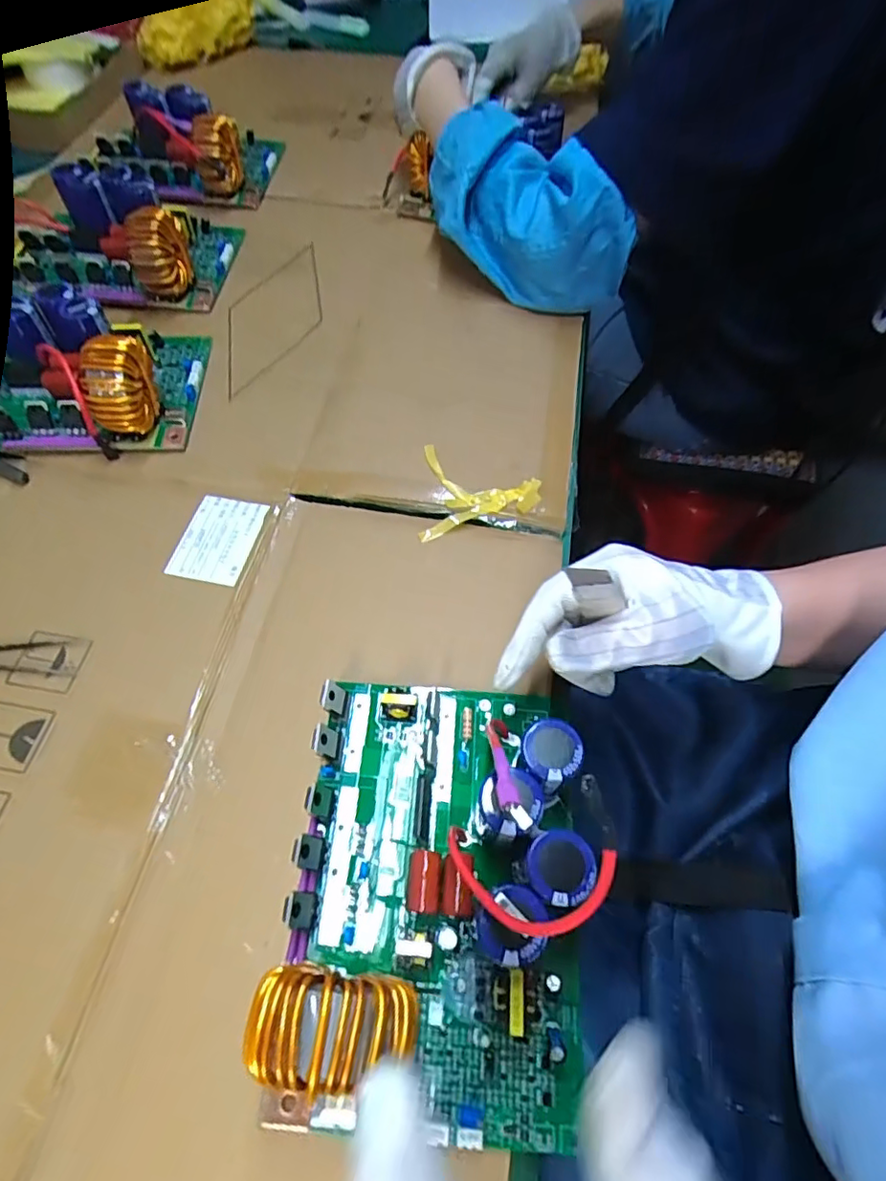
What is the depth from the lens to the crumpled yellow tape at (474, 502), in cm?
41.4
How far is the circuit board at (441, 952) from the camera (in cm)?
26.5
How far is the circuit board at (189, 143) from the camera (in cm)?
61.7
